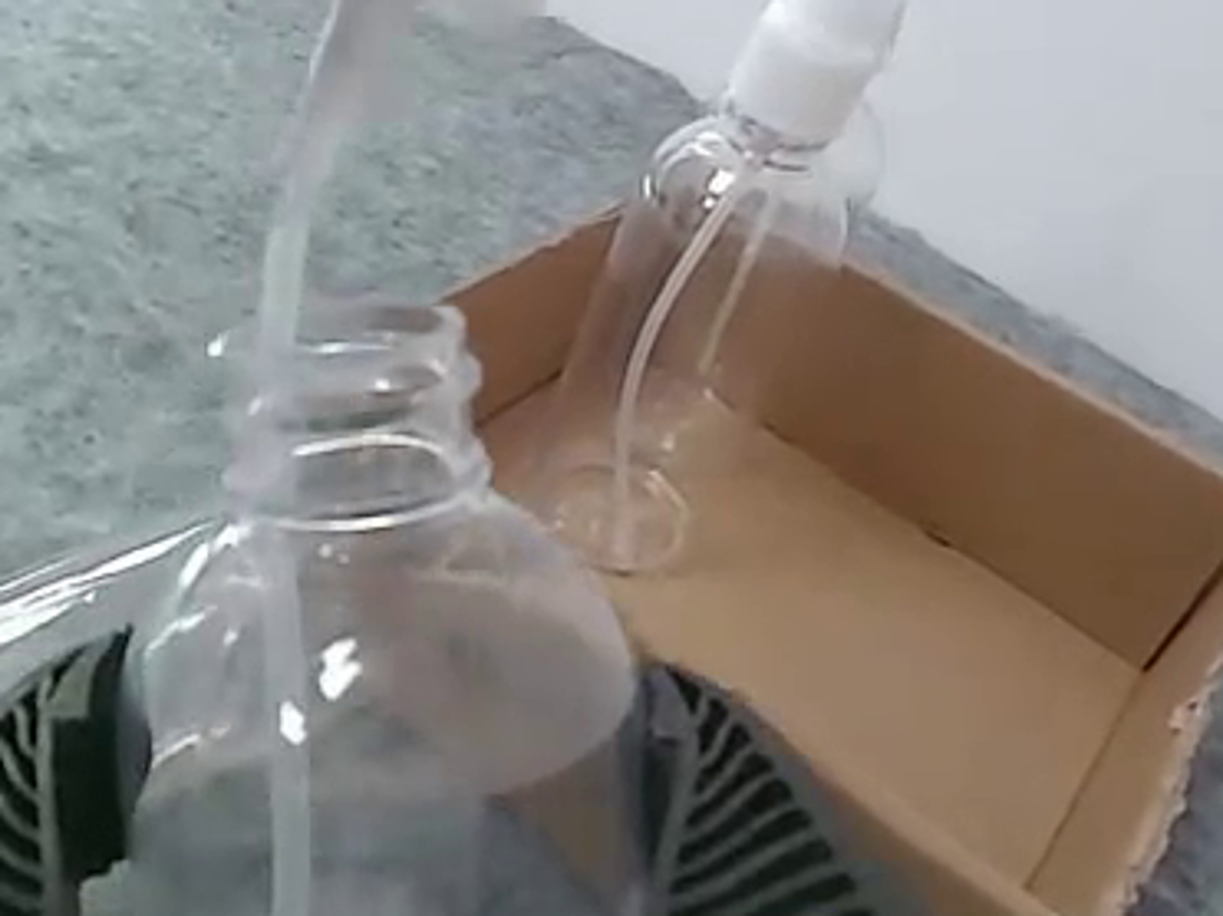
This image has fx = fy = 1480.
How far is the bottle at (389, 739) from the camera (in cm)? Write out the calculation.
Real size: about 4.0 cm
Edges: (149, 739), (637, 739)
Size in the image = 637 - 149 = 488 px
Depth = focal length * real size / size in the image = 1480 * 4.0 / 488 = 12.1 cm
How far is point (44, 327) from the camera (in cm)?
35.7
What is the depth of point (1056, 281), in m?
0.517
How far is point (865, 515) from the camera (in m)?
0.386
